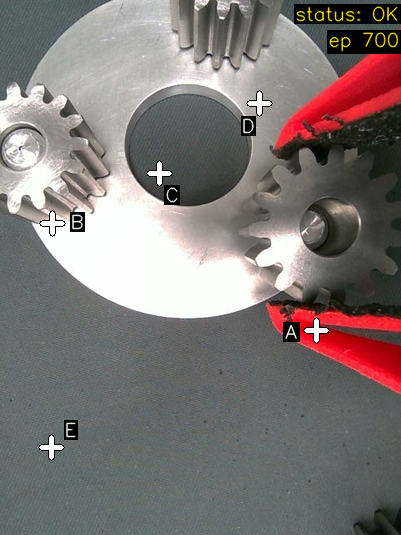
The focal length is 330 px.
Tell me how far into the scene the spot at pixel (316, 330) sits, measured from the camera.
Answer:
About 3.0 inches.
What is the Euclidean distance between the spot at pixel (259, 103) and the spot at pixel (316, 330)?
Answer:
About 3.8 inches.
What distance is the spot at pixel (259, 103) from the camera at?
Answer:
About 5.2 inches.
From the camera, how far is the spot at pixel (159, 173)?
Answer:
About 5.3 inches.
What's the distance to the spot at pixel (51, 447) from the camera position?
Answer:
About 5.0 inches.
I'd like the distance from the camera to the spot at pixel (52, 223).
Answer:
About 4.9 inches.
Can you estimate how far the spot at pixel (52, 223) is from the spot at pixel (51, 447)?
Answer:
About 3.5 inches.
